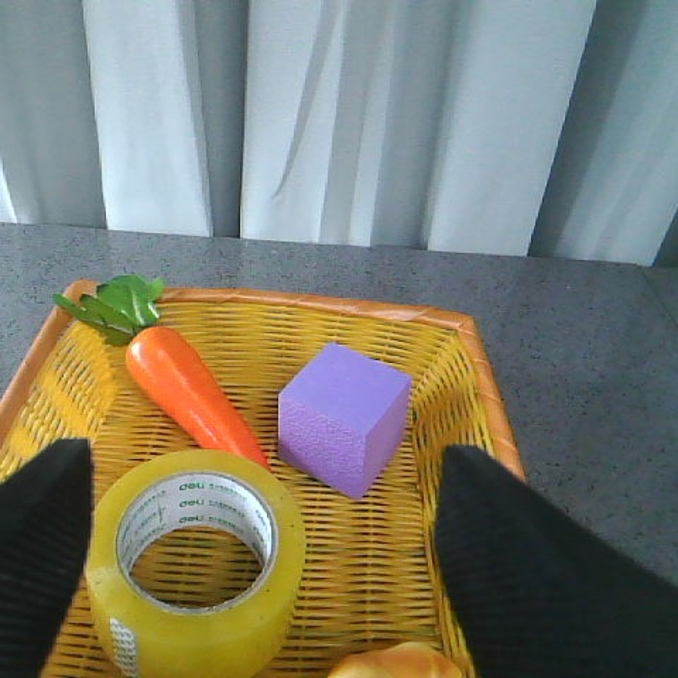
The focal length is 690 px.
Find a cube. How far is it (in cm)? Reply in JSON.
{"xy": [342, 408], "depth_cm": 40.9}
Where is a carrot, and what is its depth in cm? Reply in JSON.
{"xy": [165, 366], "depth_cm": 44.0}
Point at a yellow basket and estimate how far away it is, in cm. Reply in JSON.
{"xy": [373, 592], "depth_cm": 38.9}
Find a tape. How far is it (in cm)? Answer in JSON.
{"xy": [188, 488], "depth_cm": 38.9}
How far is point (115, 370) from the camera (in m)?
0.48
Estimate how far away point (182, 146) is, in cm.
61.2
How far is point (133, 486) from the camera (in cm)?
37.6
